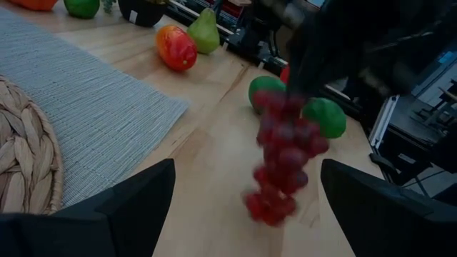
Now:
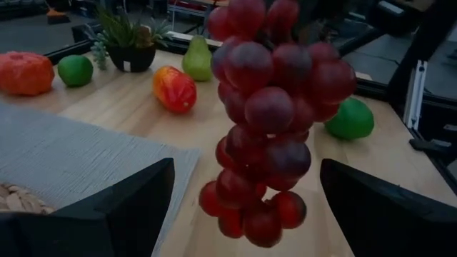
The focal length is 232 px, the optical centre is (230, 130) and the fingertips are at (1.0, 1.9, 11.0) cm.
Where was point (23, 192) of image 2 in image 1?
[11, 84]
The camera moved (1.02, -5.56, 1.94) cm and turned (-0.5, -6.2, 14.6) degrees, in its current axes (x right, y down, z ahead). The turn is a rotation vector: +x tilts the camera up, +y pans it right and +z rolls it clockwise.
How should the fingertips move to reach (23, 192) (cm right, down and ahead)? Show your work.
Match in image 1: (11, 84)
Lens distortion: small
With the camera's turn undone = (11, 84) rotated by (0.5, 6.2, -14.6) degrees = (50, 135)
Disparity in y = 135 − 192 = -57 px
Pixels from centre = 135 − 130 = 5 px
Depth = (focal length × move down − pixels from centre × move ahead) / disparity = (232 × (-5.56) − 5 × 1.94) / (-57) = (-1289.92 − 9.7) / (-57) = -1299.62 / (-57) = 22.8 cm
Right of the camera ≈ -20.5 cm
Down from the camera ≈ 6.2 cm
Offset = (right, down, depth) − fingertips = (-20.5, 6.2, 22.8) − (1.0, 1.9, 11.0) = (-21.5, 4.3, 11.8) cm
Would closing now pinch that exact spot? no
